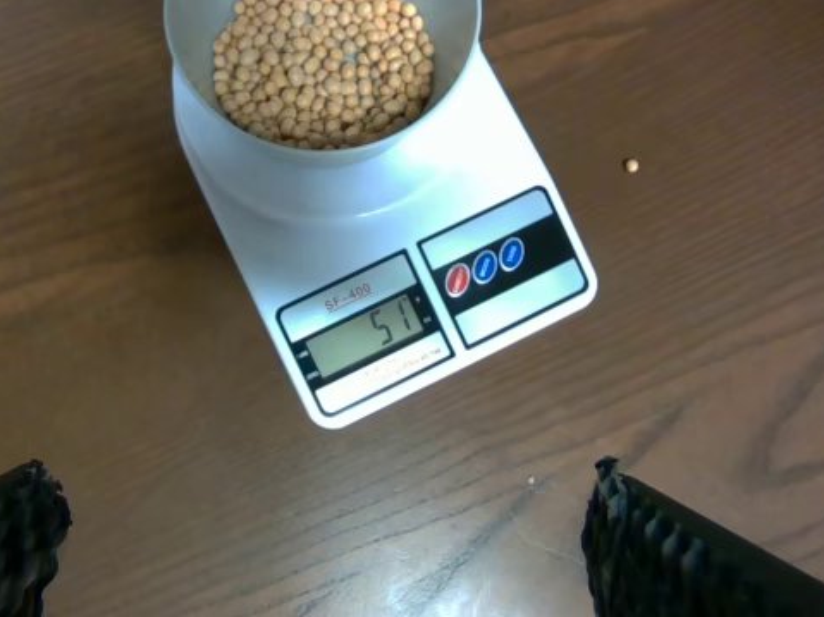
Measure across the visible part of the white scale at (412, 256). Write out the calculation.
Real span ≈ 15.0 cm
Edges: (236, 258), (521, 126)
Span in the image = sqrt((521 - 236)^2 + (258 - 126)^2) = 314 px
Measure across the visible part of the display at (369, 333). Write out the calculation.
Real span ≈ 5.1 cm
Edges: (315, 360), (414, 312)
Span in the image = sqrt((414 - 315)^2 + (360 - 312)^2) = 110 px
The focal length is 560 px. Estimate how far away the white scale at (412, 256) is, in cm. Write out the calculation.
Distance = focal length * real span / span in the image = 560 * 15.0 / 314 = 26.8 cm
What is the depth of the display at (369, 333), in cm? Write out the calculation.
Distance = focal length * real span / span in the image = 560 * 5.1 / 110 = 26.0 cm
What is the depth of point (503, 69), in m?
0.295
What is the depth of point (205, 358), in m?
0.274
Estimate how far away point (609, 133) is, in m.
0.290
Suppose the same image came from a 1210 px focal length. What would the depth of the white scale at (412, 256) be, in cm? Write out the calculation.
Distance = focal length * real span / span in the image = 1210 * 15.0 / 314 = 57.8 cm
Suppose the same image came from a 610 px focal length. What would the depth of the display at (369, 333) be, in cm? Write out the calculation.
Distance = focal length * real span / span in the image = 610 * 5.1 / 110 = 28.3 cm
